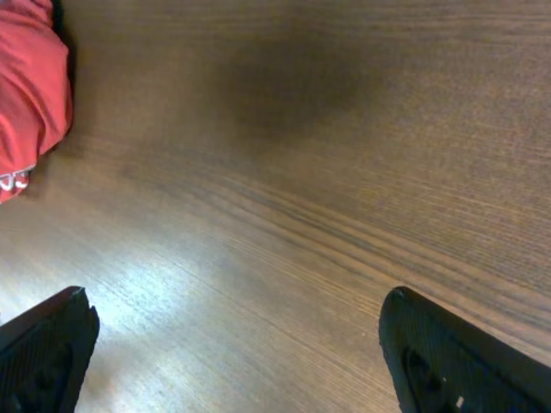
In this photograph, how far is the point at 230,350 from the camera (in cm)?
32.5

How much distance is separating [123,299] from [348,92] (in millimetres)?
317

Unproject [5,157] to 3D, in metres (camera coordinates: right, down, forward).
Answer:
(-0.341, -0.062, 0.435)

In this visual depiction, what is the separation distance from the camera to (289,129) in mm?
319

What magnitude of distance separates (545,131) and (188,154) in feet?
0.936

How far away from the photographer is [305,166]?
1.009ft

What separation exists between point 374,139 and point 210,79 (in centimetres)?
18.3

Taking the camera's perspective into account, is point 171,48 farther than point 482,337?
Yes

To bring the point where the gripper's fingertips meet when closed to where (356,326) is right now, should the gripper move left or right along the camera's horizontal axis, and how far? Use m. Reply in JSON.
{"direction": "right", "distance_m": 0.067}

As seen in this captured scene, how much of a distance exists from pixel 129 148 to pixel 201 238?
159 mm

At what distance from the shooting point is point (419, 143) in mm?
266

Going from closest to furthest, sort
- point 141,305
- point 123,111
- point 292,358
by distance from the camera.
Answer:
point 292,358, point 141,305, point 123,111

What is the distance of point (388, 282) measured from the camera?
0.874ft

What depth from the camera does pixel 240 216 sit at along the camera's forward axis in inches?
13.17

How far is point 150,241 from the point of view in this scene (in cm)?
39.1

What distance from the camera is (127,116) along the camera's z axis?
43.5 cm

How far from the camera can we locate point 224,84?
1.187 ft

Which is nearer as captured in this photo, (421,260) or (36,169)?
(421,260)

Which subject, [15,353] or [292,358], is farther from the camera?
[292,358]

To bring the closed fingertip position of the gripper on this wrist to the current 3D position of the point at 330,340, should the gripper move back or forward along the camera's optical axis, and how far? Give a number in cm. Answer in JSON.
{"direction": "forward", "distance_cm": 18.8}

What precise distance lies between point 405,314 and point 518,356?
0.080 feet

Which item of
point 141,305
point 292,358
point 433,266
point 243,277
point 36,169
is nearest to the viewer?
point 433,266

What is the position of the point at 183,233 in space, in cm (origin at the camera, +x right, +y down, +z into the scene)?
(-9.3, 2.7, 36.8)

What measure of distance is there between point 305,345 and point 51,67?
0.479 metres

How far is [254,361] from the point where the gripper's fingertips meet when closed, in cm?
23.8

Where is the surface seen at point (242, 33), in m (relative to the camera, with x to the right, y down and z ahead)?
(-0.032, -0.167, 0.358)

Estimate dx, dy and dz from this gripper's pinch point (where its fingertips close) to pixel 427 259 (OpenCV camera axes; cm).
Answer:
(10.9, 0.1, 16.1)
